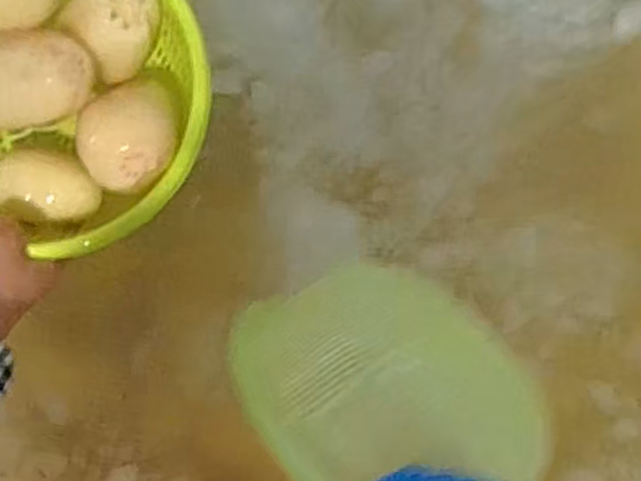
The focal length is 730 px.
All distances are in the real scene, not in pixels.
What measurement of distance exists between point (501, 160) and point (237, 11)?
11.26 inches

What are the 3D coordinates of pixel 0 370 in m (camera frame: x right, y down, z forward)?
(-0.223, 0.091, 0.482)

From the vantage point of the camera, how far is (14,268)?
54.2cm

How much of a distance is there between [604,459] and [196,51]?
0.49m

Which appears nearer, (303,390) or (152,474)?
(303,390)

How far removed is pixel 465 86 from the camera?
73.4 cm

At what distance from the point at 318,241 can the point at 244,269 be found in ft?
0.25

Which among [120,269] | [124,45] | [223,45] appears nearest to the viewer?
[124,45]

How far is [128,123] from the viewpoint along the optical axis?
1.903 feet

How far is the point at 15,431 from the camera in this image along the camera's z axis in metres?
0.61

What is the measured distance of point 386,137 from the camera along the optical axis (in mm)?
718

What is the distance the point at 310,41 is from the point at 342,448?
43.0 cm

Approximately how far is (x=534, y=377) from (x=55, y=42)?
0.49 m

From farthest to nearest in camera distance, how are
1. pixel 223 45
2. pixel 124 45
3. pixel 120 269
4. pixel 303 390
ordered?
pixel 223 45 → pixel 120 269 → pixel 124 45 → pixel 303 390

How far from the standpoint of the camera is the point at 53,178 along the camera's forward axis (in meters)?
0.63

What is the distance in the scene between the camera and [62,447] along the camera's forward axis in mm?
614

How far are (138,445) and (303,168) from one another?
30.0 centimetres

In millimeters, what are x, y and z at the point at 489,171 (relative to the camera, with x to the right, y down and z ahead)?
(158, -61, 722)

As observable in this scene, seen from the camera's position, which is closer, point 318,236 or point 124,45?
point 124,45

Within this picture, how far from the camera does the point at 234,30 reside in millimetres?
720

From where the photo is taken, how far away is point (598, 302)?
0.69 meters

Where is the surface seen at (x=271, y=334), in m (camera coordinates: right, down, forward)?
(-0.034, 0.066, 0.489)

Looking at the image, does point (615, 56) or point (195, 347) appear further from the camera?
point (615, 56)
